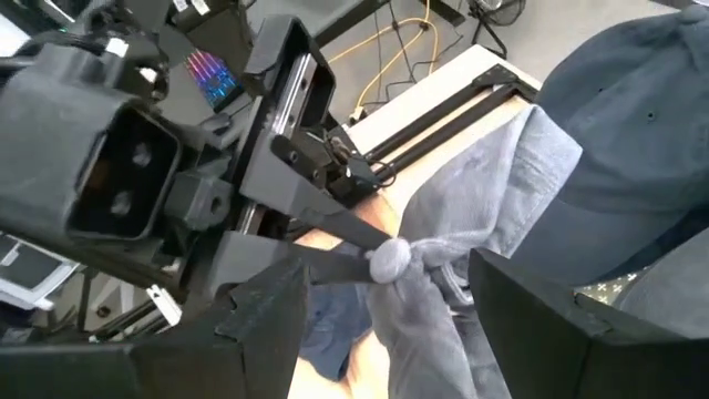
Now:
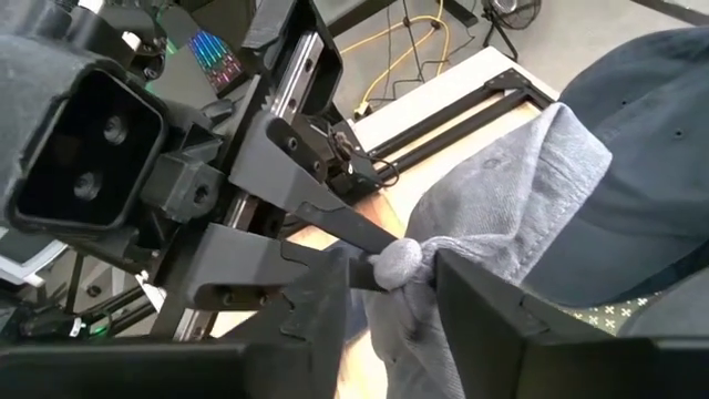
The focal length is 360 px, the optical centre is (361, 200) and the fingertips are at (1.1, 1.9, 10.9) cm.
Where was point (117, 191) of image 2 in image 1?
[145, 206]
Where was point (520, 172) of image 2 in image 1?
[496, 172]
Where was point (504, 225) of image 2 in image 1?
[483, 220]
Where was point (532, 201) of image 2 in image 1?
[510, 195]
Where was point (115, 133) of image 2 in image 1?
[142, 157]
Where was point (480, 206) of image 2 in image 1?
[462, 204]
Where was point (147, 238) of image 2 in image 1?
[170, 246]
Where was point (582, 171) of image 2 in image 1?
[554, 166]
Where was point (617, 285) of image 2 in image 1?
[606, 264]
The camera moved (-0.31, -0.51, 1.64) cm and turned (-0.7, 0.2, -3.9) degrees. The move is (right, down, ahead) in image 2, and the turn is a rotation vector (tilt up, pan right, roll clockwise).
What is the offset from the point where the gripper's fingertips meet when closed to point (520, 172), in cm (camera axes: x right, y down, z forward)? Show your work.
In image 1: (496, 172)
Lens distortion: small
With the camera's turn undone = (496, 172) rotated by (0.7, -0.2, 3.9) degrees = (496, 177)
Shift in x = 496 − 520 = -24 px
Pixels from centre = 496 − 361 = 135 px
Depth = (focal length × move right − pixels from centre × move ahead) / shift = (360 × (-0.31) − 135 × 1.64) / (-24) = (-111.6 − 221.4) / (-24) = -333 / (-24) = 13.9 cm
Right of the camera = (x − centre x) × depth / focal length = (520 − 361) × 13.9 / 360 = 6.1 cm
Down from the camera = (y − centre y) × depth / focal length = (172 − 200) × 13.9 / 360 = -1.1 cm
From the fingertips = (right, down, depth) − fingertips = (6.1, -1.1, 13.9) − (1.1, 1.9, 10.9) = (5.0, -3.0, 3.0) cm
Between the fingers? no
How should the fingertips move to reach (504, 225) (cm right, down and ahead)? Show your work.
In image 1: (483, 220)
Lens distortion: small
With the camera's turn undone = (483, 220) rotated by (0.7, -0.2, 3.9) degrees = (480, 224)
Shift in x = 480 − 504 = -24 px
Pixels from centre = 480 − 361 = 119 px
Depth = (focal length × move right − pixels from centre × move ahead) / shift = (360 × (-0.31) − 119 × 1.64) / (-24) = (-111.6 − 195.16) / (-24) = -306.76 / (-24) = 12.8 cm
Right of the camera = (x − centre x) × depth / focal length = (504 − 361) × 12.8 / 360 = 5.1 cm
Down from the camera = (y − centre y) × depth / focal length = (225 − 200) × 12.8 / 360 = 0.9 cm
From the fingertips = (right, down, depth) − fingertips = (5.1, 0.9, 12.8) − (1.1, 1.9, 10.9) = (4.0, -1.0, 1.9) cm
Between the fingers? no
